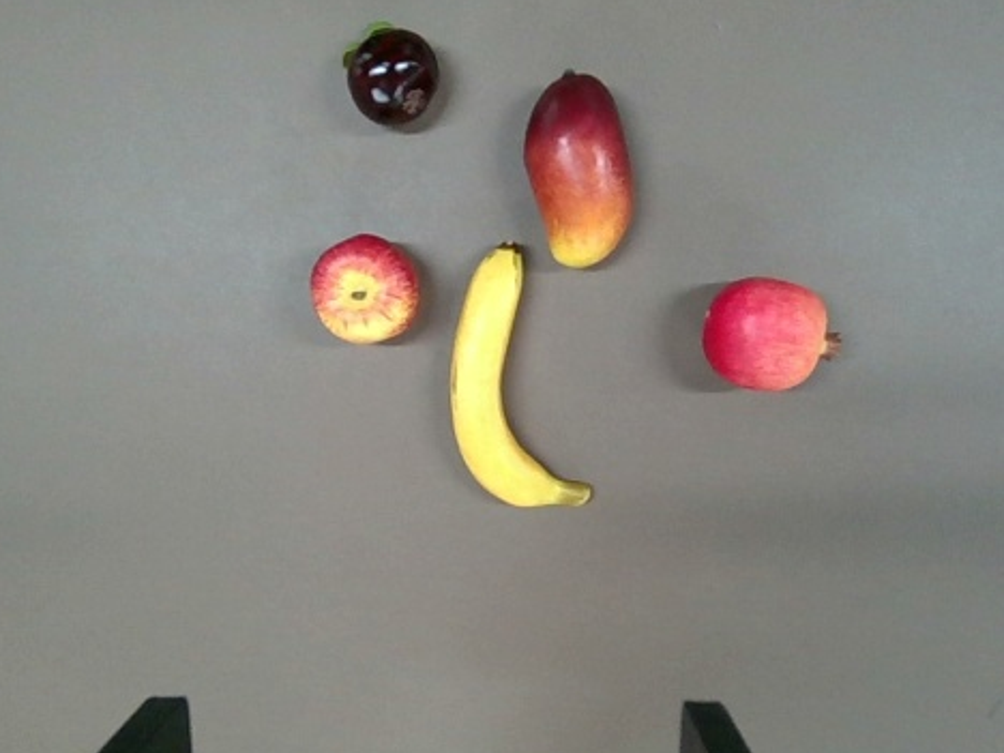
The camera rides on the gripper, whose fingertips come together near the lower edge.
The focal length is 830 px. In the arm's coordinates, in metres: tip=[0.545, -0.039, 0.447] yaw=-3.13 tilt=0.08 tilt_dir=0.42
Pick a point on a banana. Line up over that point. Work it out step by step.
Banana: at (503, 464)
Where the gripper would land: (520, 442)
Gap right in the image ≈ -0.012 m
Gap up in the image ≈ -0.014 m
Image right, in the arm's axes = (cos(yaw), sin(yaw)) = (cos(-3.13), sin(-3.13)) = (-1.000, -0.012)
Image up, in the arm's axes = (-sin(yaw), cos(yaw)) = (0.012, -1.000)
Move = gap right × image right + gap up × image up = -0.012 × (-1.000, -0.012) + (-0.014) × (0.012, -1.000) = (0.012, 0.014) m
New position = tip + move = (0.545, -0.039) + (0.012, 0.014) = (0.557, -0.025) m
Distance to move = √(0.012² + 0.014²) = 0.018 m
Lined up already (within 0.02 m)? 0.018 < 0.02, so yes
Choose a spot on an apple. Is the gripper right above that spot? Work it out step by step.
Apple: at (363, 282)
Where the gripper would land: (520, 442)
Gap right in the image ≈ -0.098 m
Gap up in the image ≈ 0.113 m
Image right, in the arm's axes = (cos(yaw), sin(yaw)) = (cos(-3.13), sin(-3.13)) = (-1.000, -0.012)
Image up, in the arm's axes = (-sin(yaw), cos(yaw)) = (0.012, -1.000)
Move = gap right × image right + gap up × image up = -0.098 × (-1.000, -0.012) + 0.113 × (0.012, -1.000) = (0.099, -0.112) m
New position = tip + move = (0.545, -0.039) + (0.099, -0.112) = (0.644, -0.151) m
Distance to move = √(0.099² + (-0.112)²) = 0.149 m
Lined up (within 0.02 m)? 0.149 ≥ 0.02, so no
